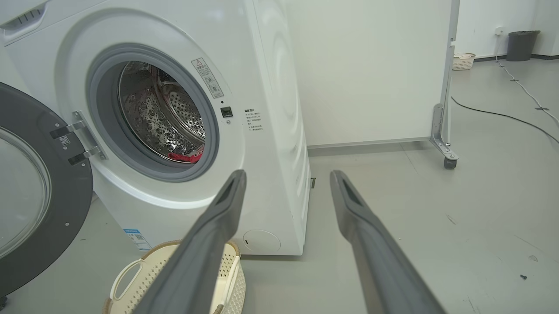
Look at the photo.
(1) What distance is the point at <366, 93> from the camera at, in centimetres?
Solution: Approximately 93.6 centimetres
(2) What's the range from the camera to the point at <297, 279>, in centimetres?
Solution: Approximately 59.5 centimetres
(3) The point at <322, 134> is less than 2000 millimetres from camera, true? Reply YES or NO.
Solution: YES
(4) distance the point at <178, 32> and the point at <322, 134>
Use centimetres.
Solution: Approximately 79.9 centimetres
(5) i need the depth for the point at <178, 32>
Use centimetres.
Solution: Approximately 38.3 centimetres
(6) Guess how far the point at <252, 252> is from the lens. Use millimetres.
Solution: Approximately 653 millimetres
